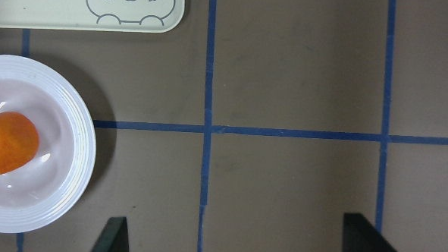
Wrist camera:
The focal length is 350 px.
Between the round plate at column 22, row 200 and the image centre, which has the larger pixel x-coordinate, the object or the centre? The centre
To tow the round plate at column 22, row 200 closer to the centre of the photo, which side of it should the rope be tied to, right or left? Right
